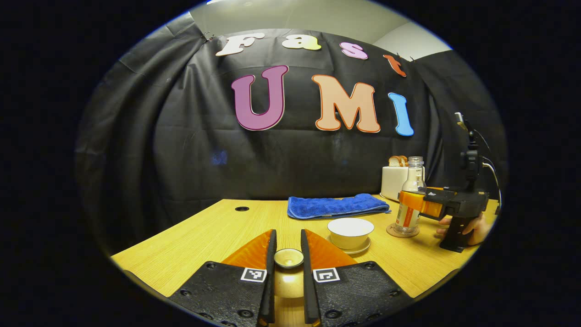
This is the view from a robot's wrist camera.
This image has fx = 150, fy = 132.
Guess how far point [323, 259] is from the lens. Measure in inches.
3.2 inches
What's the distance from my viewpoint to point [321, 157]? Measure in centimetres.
60.9 centimetres
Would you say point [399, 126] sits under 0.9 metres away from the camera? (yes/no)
Yes
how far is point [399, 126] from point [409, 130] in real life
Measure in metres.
0.087 metres
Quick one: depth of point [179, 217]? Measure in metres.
0.504 metres
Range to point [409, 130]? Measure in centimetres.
61.1 centimetres
